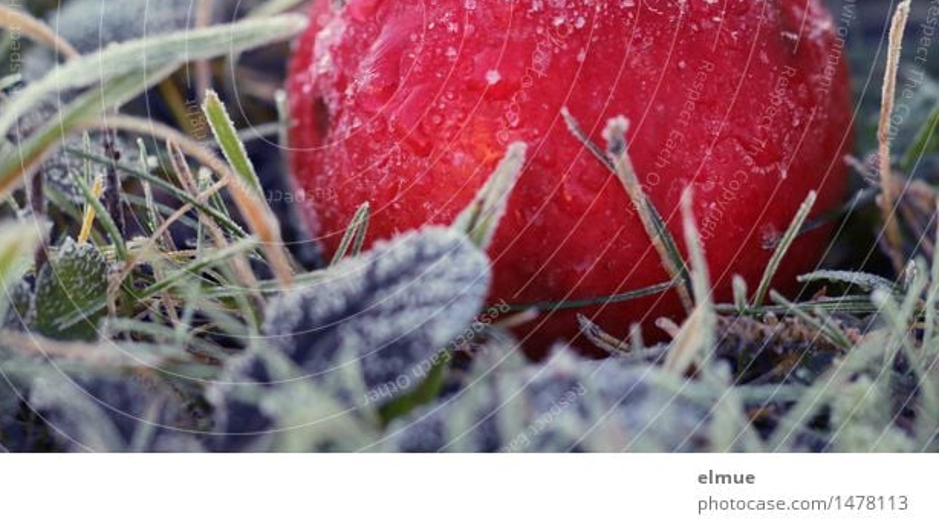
Camera-to-dry brown grass blade @ (887, 127) range? Answer: About 0.215 metres
Range to the frost-covered leaf @ (560, 407)? Answer: About 0.195 metres
How far away from the viewer does the red apple sit? Answer: About 0.202 metres
